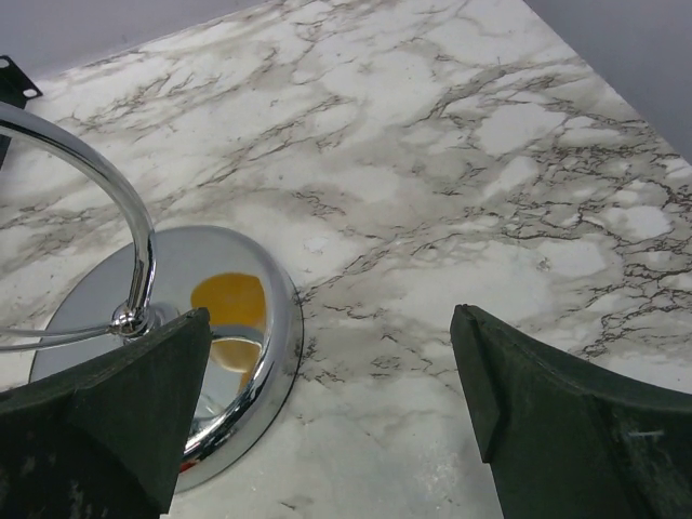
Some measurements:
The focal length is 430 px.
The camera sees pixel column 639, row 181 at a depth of 234 millimeters.
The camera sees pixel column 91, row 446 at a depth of 82 millimeters.
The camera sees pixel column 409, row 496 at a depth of 174 millimeters.
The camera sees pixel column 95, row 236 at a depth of 294 millimeters.
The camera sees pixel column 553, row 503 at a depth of 81 millimeters.
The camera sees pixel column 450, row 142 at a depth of 277 millimeters.
